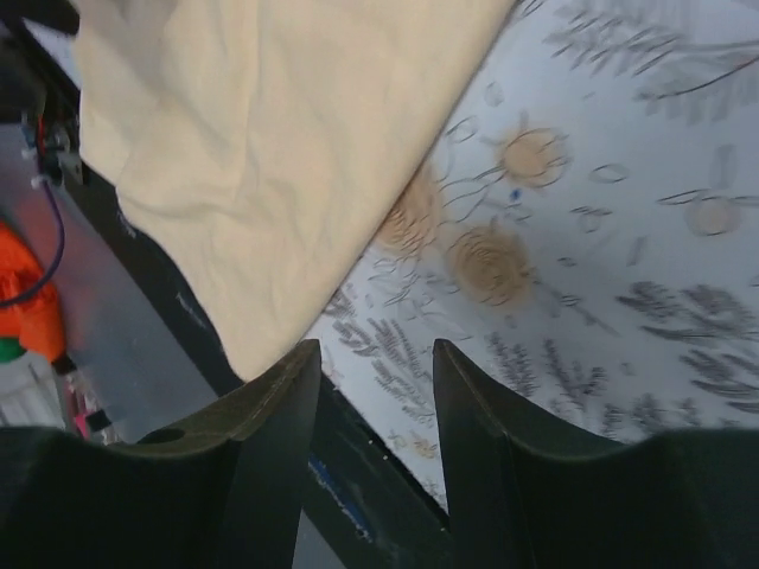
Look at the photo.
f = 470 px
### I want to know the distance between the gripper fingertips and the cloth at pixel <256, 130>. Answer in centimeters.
12.3 centimeters, roughly.

